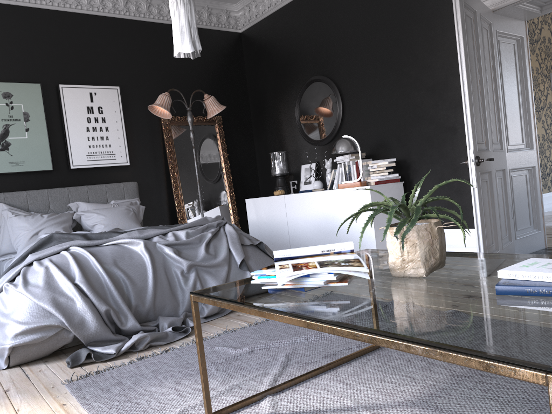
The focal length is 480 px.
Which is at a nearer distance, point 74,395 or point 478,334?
point 478,334

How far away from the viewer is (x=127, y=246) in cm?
387

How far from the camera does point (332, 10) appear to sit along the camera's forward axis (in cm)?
602

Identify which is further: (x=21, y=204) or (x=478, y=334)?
(x=21, y=204)

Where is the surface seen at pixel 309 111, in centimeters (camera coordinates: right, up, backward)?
(46, 144, -654)

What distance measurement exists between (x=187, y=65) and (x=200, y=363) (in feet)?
19.3

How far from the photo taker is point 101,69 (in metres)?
6.30

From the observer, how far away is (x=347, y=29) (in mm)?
5863

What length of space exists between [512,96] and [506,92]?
12 centimetres

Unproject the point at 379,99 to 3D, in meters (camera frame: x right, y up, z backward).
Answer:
(1.21, 1.37, -5.61)

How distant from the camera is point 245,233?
4.43 metres

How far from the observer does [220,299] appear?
1.80m

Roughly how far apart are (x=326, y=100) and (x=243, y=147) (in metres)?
1.84

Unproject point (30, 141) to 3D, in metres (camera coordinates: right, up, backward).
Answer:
(-2.94, 0.90, -5.72)

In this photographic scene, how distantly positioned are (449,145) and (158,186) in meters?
3.89

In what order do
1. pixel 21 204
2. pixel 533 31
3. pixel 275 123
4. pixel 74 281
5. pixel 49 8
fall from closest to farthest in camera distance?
pixel 74 281 → pixel 21 204 → pixel 49 8 → pixel 275 123 → pixel 533 31

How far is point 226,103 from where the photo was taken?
7431 mm

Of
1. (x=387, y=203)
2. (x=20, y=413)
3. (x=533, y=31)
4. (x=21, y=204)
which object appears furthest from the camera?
(x=533, y=31)

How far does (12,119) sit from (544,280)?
5892mm

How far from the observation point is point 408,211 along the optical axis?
5.88ft

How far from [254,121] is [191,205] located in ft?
5.89

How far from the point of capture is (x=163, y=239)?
408 centimetres
